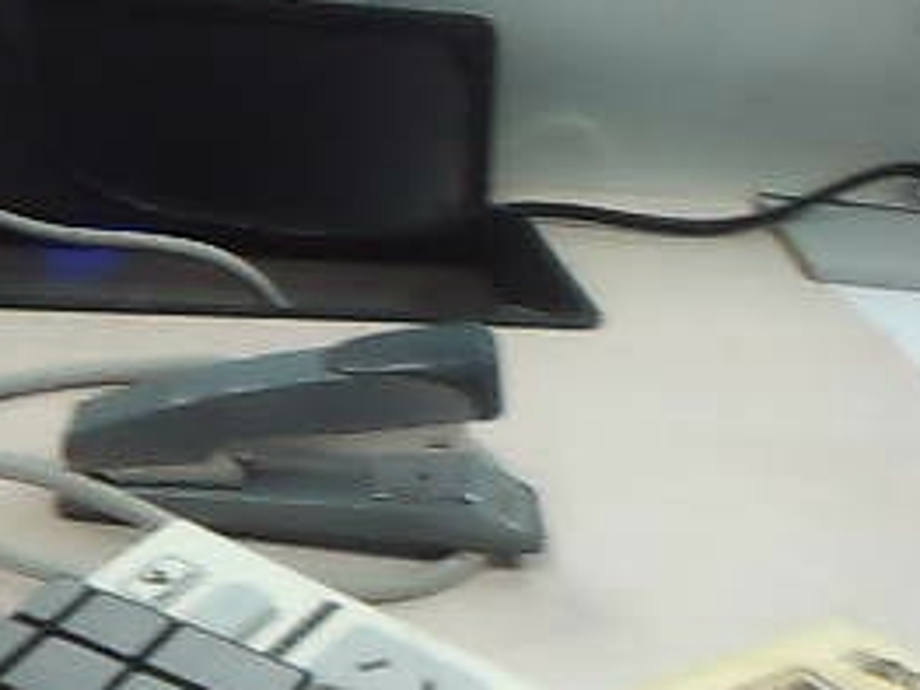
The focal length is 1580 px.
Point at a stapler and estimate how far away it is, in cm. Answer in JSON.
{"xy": [330, 443], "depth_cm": 42.9}
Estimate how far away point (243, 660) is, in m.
0.297
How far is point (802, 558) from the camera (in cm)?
46.6
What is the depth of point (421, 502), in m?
0.434
